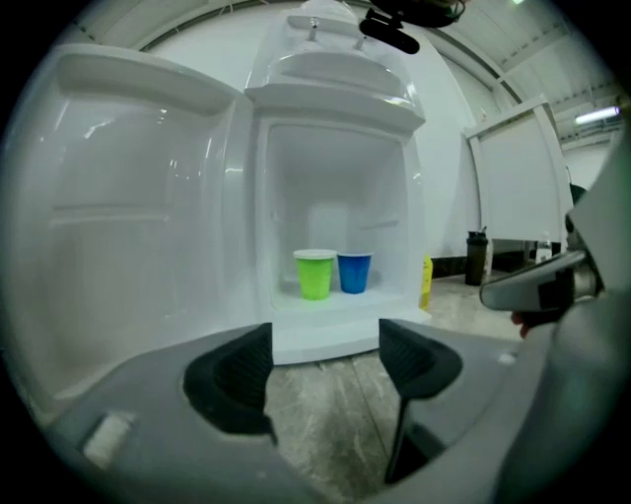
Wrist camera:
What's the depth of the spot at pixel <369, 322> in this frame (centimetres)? 20.5 centimeters
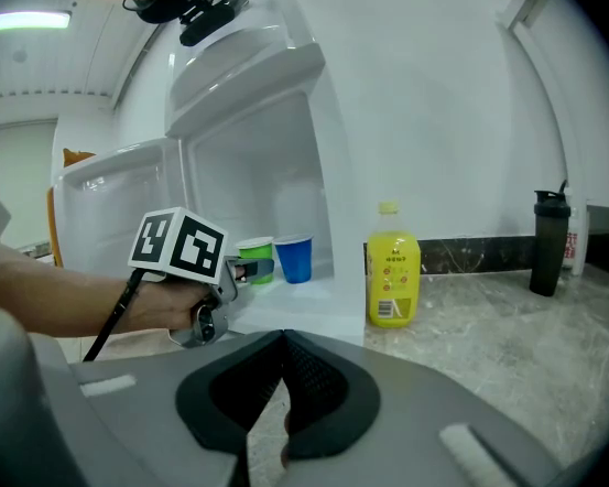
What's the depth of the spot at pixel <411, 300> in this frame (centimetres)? 21.4 centimeters
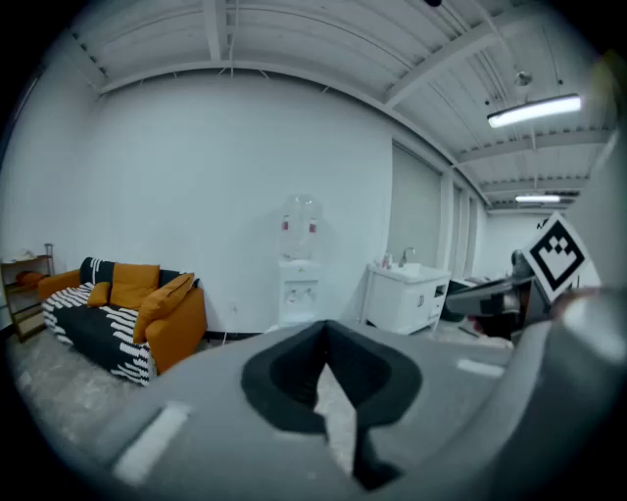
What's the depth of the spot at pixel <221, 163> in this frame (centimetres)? 105.8 centimeters
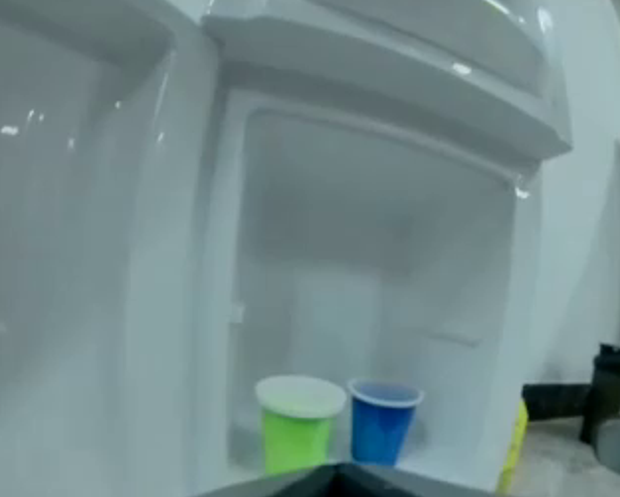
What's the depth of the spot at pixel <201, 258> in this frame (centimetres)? 16.6 centimeters
